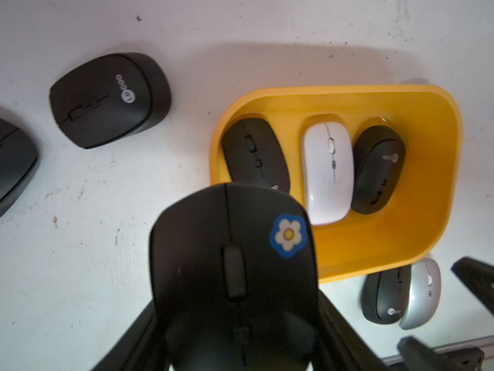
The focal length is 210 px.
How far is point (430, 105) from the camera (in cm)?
20.4
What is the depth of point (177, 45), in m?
0.194
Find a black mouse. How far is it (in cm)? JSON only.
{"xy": [110, 99], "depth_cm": 16.7}
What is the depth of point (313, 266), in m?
0.074
